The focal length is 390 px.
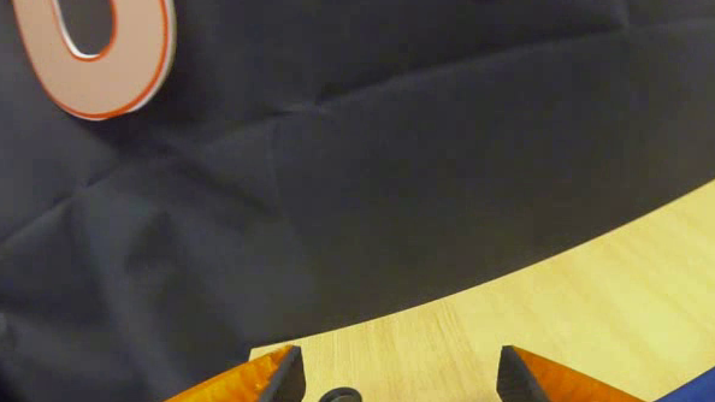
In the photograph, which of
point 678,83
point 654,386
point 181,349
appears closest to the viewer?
point 654,386

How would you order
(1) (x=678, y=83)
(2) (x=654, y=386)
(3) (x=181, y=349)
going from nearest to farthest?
(2) (x=654, y=386)
(1) (x=678, y=83)
(3) (x=181, y=349)

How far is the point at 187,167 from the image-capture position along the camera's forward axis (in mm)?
388

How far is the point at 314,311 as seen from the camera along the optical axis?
0.494m

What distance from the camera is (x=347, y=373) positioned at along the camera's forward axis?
443 millimetres

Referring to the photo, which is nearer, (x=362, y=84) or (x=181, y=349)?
(x=362, y=84)

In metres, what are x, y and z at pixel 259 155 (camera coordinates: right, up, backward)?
(-0.103, 0.053, -0.390)

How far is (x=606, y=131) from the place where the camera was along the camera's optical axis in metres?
0.393

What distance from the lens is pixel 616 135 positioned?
39.6 centimetres

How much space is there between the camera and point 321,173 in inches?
15.98

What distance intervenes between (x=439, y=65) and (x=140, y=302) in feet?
1.640

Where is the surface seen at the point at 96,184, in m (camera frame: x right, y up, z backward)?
(-0.312, 0.020, -0.383)

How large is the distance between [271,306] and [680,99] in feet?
2.111

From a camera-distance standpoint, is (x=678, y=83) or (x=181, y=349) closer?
(x=678, y=83)

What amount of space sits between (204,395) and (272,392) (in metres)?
0.024

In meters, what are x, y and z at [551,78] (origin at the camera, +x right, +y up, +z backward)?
(0.207, 0.151, -0.358)

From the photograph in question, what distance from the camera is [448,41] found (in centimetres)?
33.7

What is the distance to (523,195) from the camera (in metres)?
0.436

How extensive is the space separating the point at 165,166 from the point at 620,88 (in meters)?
0.534

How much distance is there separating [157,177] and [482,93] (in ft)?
1.199

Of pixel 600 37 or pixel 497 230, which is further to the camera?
pixel 497 230

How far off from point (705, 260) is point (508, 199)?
0.974 feet

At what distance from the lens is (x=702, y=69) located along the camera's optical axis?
0.344m
